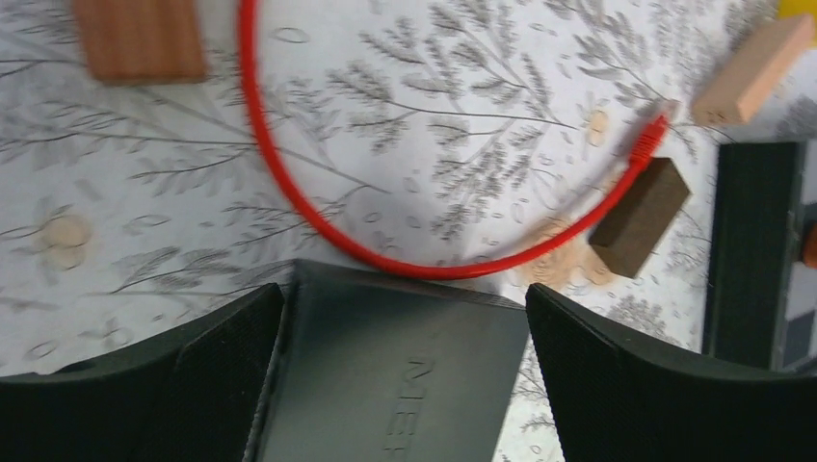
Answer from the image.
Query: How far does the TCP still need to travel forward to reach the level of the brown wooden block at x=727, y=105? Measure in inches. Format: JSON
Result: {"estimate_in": 4}
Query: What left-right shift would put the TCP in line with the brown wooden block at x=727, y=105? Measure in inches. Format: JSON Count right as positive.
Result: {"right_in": 7}
